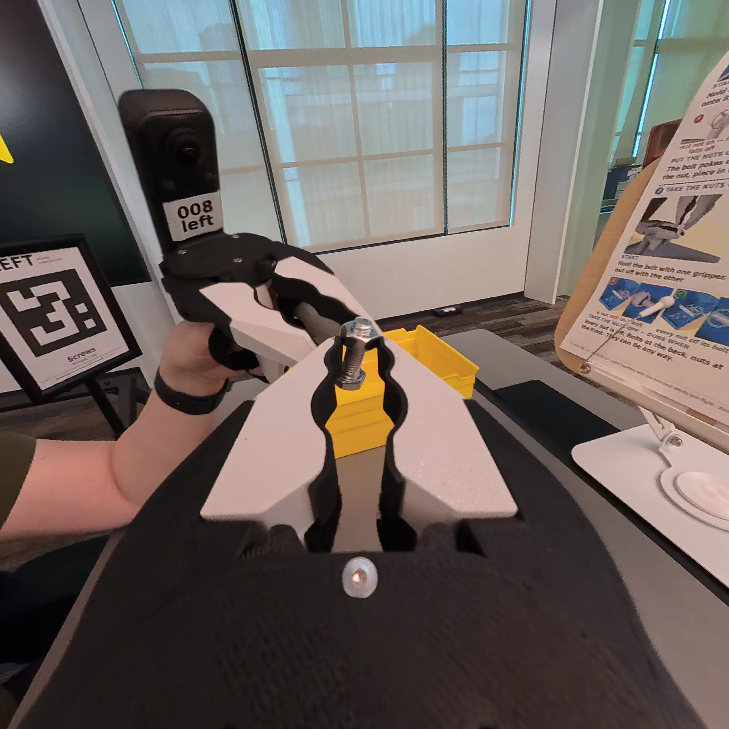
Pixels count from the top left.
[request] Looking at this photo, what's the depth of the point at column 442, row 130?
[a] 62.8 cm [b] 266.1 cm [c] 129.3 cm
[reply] [b] 266.1 cm
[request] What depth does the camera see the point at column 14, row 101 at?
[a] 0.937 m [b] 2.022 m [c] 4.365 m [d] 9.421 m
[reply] [a] 0.937 m
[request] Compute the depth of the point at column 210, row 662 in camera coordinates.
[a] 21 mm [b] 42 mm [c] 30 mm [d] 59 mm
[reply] [b] 42 mm
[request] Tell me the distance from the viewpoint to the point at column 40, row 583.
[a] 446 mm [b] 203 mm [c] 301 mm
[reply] [a] 446 mm
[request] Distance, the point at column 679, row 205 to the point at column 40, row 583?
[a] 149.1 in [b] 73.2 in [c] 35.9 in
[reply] [c] 35.9 in
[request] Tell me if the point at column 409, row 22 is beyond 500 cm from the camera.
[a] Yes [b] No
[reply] [b] No
